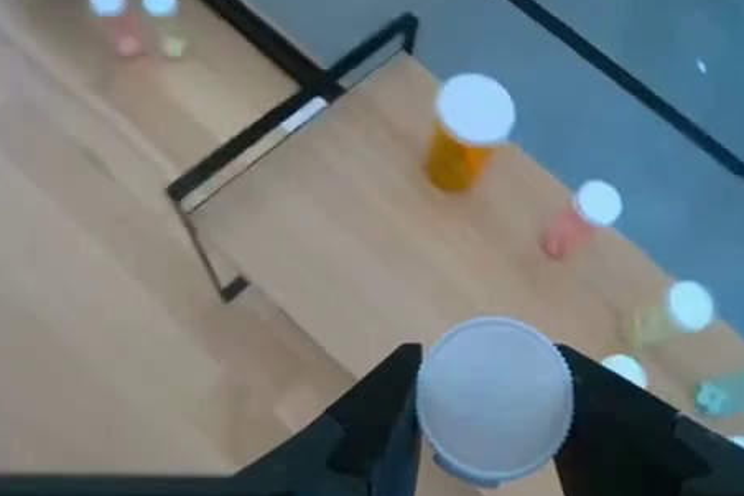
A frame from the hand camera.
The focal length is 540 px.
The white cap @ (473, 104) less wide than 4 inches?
Yep.
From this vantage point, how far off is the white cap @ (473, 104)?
It's about 12.1 inches away.
